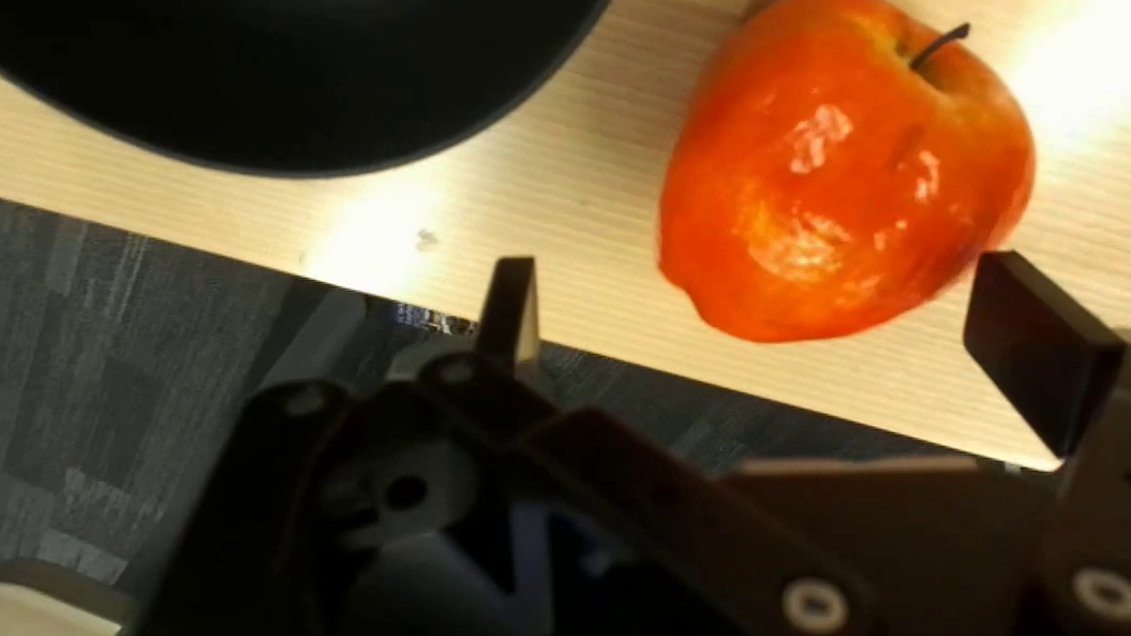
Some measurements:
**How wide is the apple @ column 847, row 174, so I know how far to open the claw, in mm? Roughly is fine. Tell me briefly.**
I'd estimate 82 millimetres.

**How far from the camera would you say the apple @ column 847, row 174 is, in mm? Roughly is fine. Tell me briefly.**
Looks like 153 millimetres.

